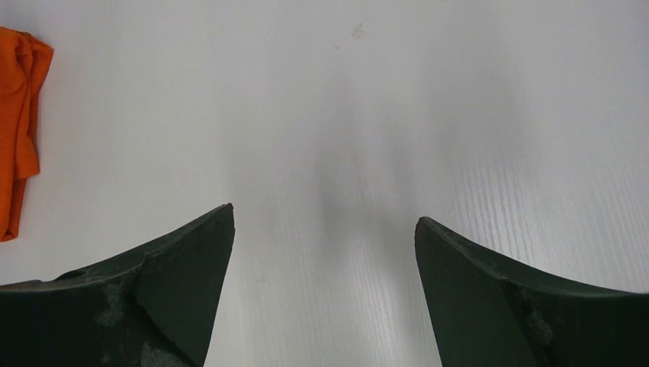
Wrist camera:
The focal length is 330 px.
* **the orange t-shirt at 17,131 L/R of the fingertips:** Left
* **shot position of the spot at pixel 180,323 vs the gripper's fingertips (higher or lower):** Lower
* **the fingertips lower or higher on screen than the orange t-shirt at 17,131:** Lower
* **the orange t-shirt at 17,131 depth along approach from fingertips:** 0.178 metres
